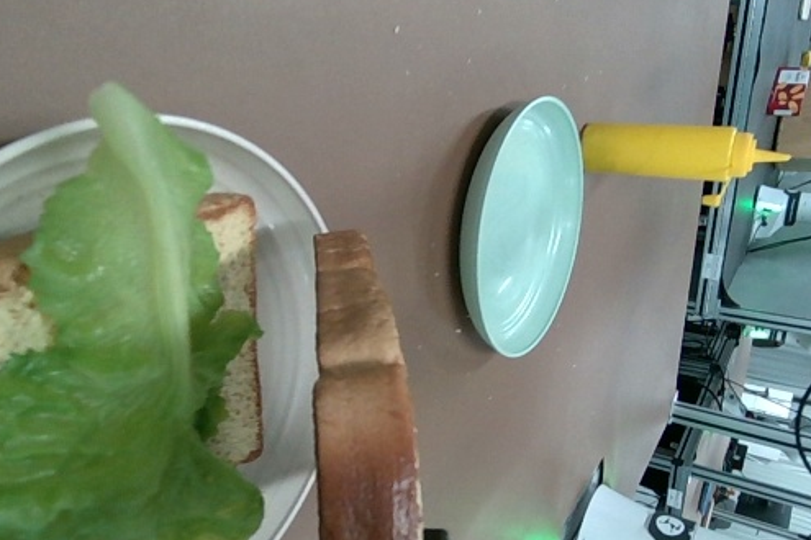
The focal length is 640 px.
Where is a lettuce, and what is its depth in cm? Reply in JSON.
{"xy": [86, 498], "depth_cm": 18.2}
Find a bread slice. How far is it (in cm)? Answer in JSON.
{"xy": [371, 508], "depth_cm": 12.1}
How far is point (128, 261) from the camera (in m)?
0.183
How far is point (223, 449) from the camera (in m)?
0.262
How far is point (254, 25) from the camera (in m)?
0.269
